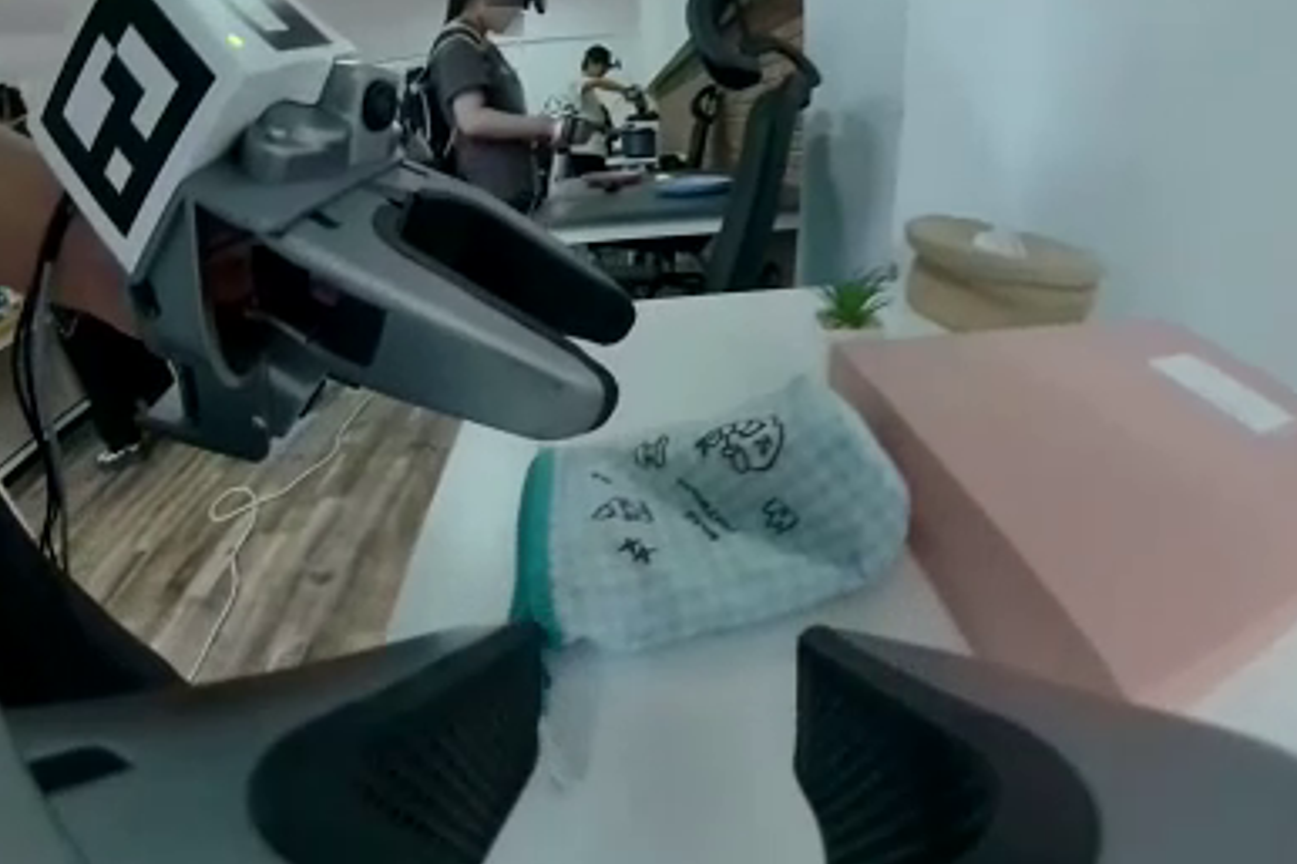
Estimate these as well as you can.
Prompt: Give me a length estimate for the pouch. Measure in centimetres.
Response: 16.6

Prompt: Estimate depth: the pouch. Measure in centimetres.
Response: 24.2

